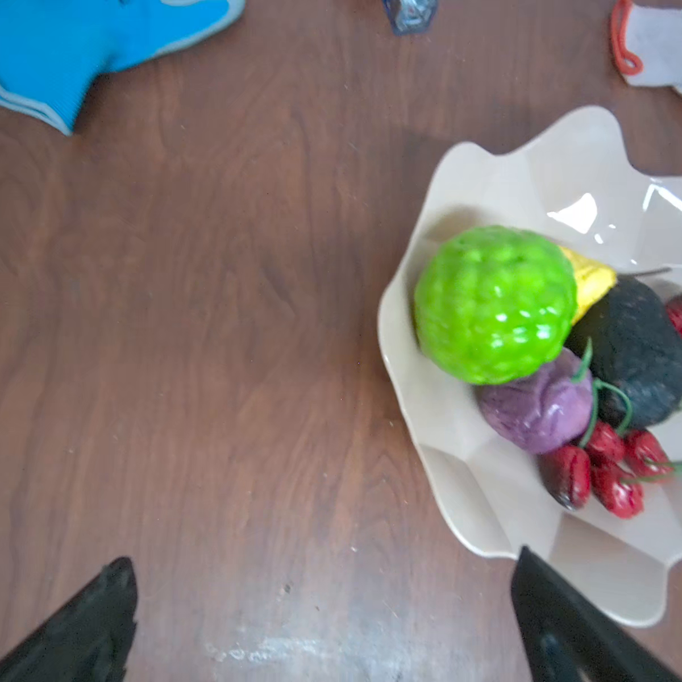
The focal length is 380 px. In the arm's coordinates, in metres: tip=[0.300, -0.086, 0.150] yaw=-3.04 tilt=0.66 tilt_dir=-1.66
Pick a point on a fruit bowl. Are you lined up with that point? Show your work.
Fruit bowl: at (587, 171)
Spot straight below the gripper: (290, 485)
Error right in the picture ≈ 0.184 m
Error up in the picture ≈ 0.180 m
Picture right, in the arm's axes = (cos(yaw), sin(yaw)) = (cos(-3.04), sin(-3.04)) = (-0.995, -0.101)
Picture up, in the arm's axes = (-sin(yaw), cos(yaw)) = (0.101, -0.995)
Move = error right × picture right + error up × picture up = 0.184 × (-0.995, -0.101) + 0.180 × (0.101, -0.995) = (-0.165, -0.198) m
Goal = tip + move = (0.300, -0.086) + (-0.165, -0.198) = (0.135, -0.284) m
Length of the move = √((-0.165)² + (-0.198)²) = 0.258 m
Lined up (within 0.02 m)? 0.258 ≥ 0.02, so no
